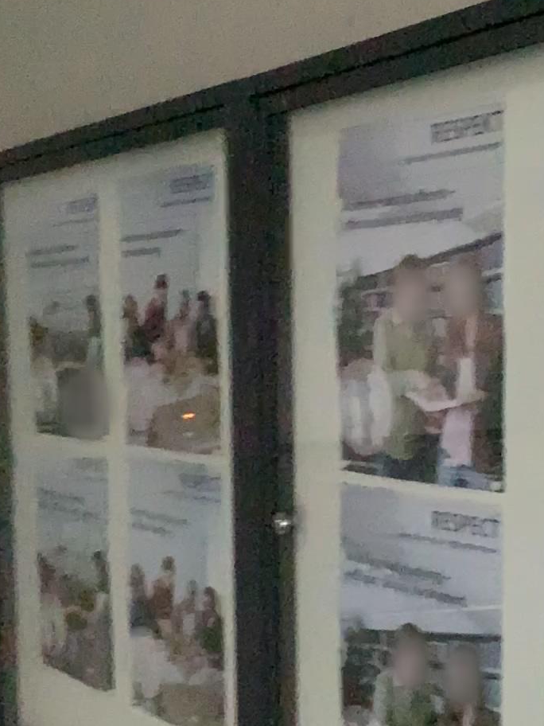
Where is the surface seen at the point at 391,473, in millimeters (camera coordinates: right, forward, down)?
(142, 1501, 131)

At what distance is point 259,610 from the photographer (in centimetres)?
174

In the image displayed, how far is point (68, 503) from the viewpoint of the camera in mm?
2264

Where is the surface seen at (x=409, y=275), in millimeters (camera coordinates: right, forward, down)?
(158, 1469, -100)

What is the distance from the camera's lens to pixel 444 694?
1419 millimetres

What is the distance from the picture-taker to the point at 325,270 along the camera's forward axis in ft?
5.29

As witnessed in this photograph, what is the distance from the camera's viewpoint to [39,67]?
2.33 m

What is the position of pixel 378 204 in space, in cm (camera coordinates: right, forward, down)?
(13, 152, -19)

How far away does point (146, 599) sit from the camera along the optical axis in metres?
2.03

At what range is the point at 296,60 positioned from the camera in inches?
65.2

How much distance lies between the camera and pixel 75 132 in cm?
217

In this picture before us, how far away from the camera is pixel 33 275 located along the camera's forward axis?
7.72 ft
